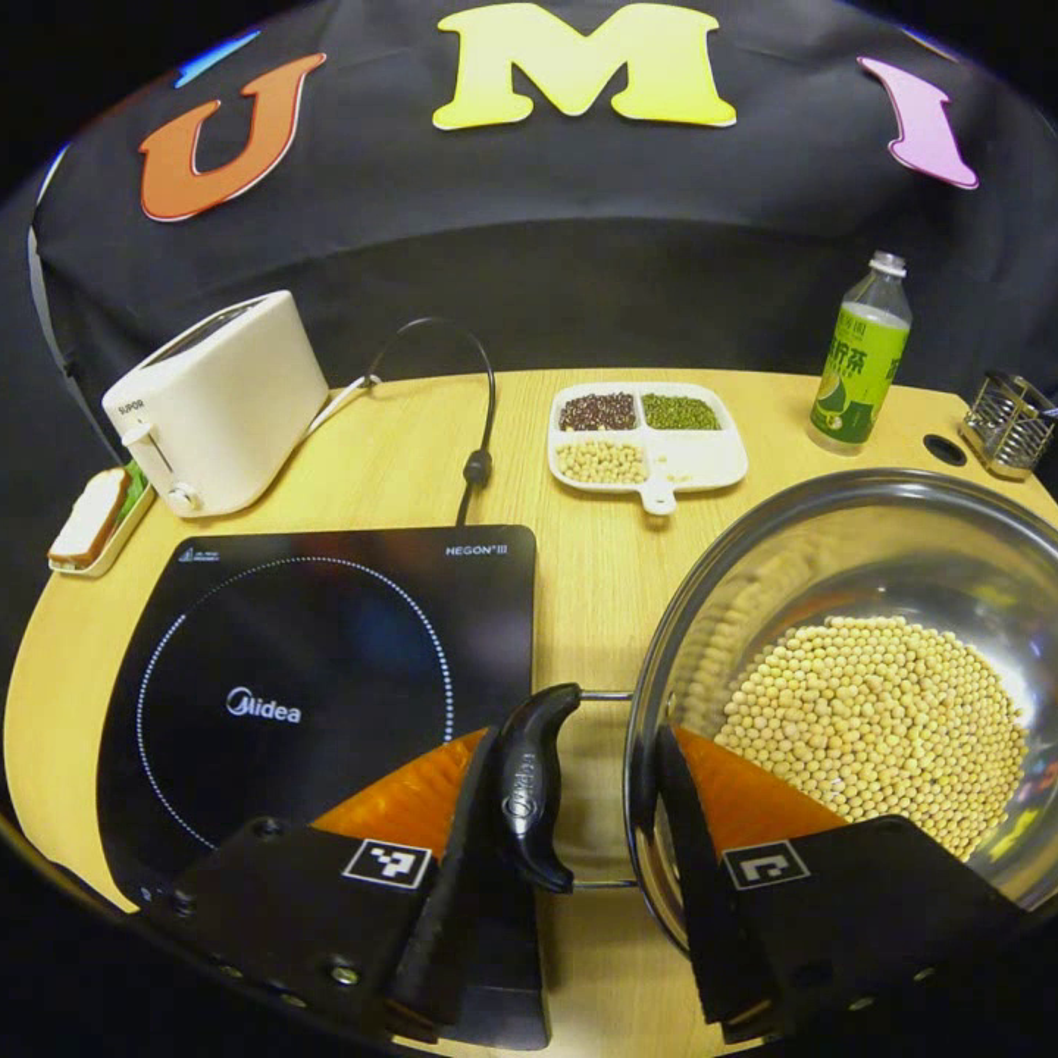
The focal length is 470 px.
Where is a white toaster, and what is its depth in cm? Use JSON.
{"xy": [215, 401], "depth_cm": 25.5}
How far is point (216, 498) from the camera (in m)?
0.294
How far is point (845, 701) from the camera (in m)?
0.174
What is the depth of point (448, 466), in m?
0.359
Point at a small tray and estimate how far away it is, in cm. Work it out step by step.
Pixel: (697, 457)
Opposite edges: (547, 448), (744, 448)
Apparent size = 744 - 547 = 197 px
True size ≈ 15.3 cm
Distance = focal length · true size / apparent size = 470 · 15.3 / 197 = 36.5 cm
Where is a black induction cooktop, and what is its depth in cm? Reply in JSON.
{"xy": [332, 644], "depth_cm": 19.6}
